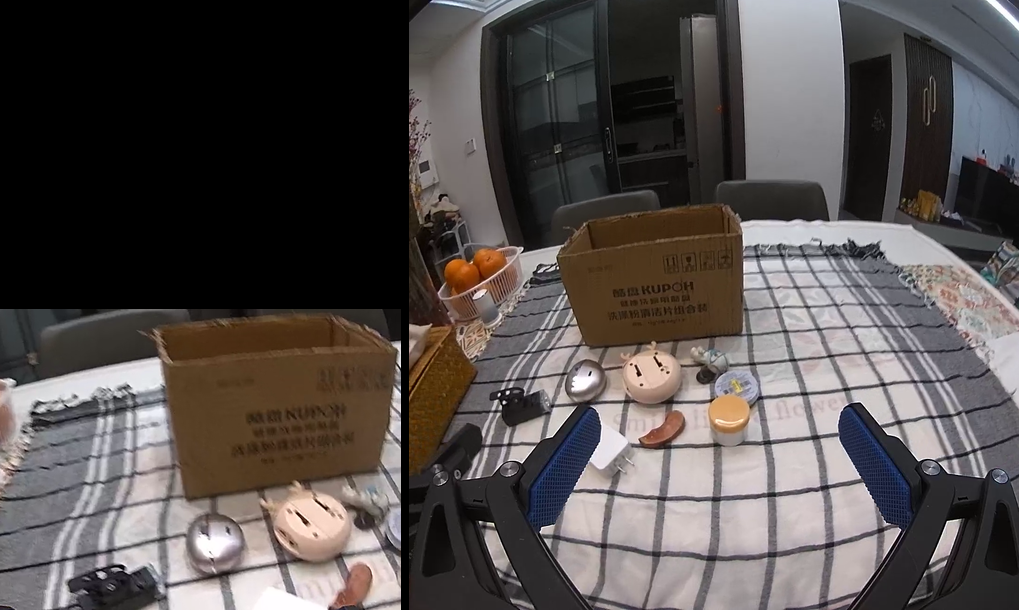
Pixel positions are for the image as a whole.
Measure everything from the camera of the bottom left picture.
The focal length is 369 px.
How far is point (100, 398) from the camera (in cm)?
63.3
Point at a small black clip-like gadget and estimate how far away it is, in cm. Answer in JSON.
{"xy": [115, 587], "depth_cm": 28.4}
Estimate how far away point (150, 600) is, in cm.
29.5
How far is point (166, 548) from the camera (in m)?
0.345
